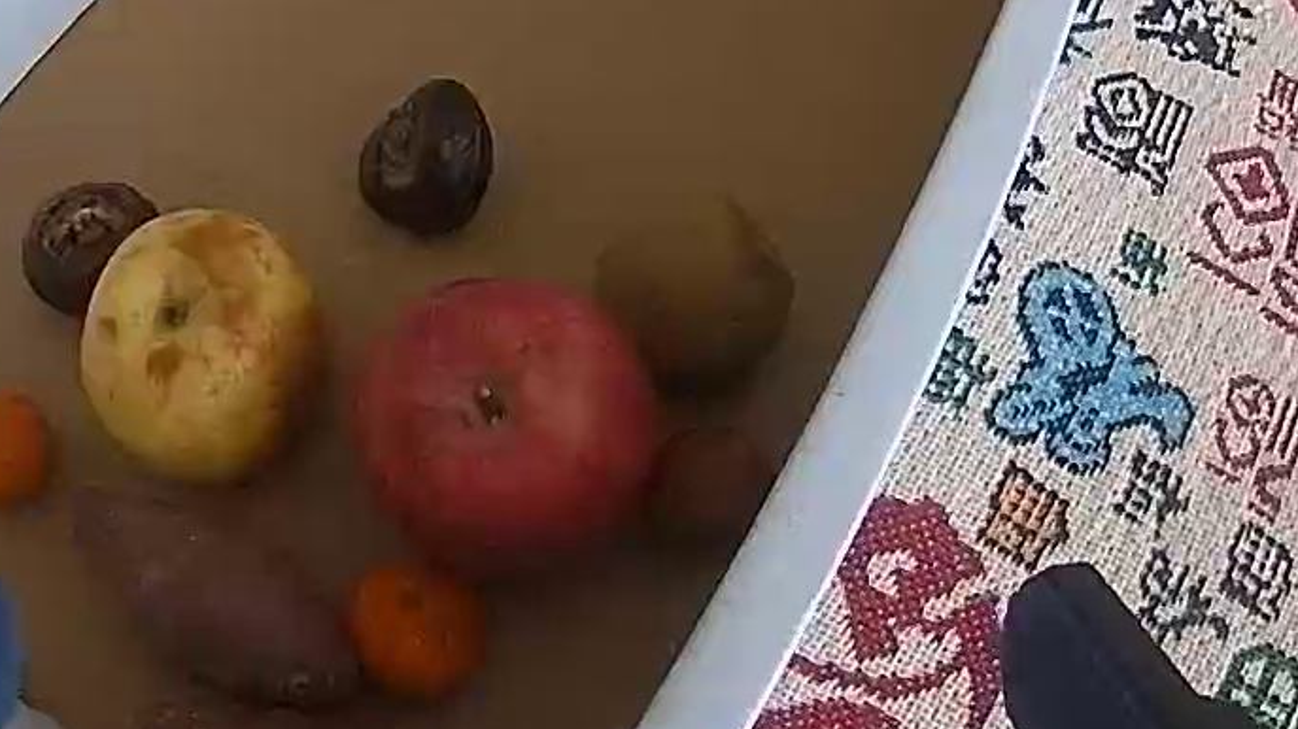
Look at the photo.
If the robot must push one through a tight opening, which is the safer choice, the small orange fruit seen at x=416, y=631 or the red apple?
The small orange fruit.
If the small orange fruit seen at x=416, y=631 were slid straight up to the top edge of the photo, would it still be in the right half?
No.
